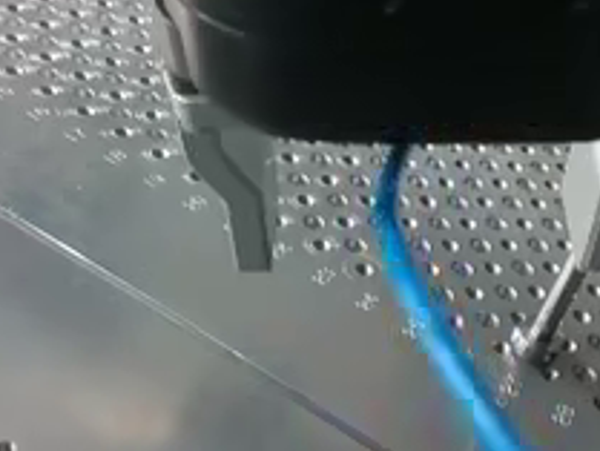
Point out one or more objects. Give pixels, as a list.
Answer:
- blue cable [429, 323]

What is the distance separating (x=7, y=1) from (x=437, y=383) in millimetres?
285

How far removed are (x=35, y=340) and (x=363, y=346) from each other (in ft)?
0.35

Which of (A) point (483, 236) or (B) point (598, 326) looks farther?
(A) point (483, 236)

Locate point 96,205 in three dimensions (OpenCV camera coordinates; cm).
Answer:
(-7.6, -0.8, 33.4)

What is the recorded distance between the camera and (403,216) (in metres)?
0.37

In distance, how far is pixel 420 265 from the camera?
0.35 metres

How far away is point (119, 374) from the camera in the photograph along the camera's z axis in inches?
10.83

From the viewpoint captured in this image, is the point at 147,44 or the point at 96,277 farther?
the point at 147,44

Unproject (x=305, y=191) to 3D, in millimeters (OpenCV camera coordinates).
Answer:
(2, -15, 368)

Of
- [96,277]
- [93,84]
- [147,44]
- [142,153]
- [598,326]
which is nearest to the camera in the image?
[96,277]

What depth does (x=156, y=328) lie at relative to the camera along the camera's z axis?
29.3 centimetres

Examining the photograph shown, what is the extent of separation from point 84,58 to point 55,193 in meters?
0.10

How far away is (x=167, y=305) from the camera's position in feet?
0.99

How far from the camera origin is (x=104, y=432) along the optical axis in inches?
10.17

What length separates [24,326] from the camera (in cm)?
28.2

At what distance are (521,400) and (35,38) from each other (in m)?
0.27

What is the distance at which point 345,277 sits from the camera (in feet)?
1.08
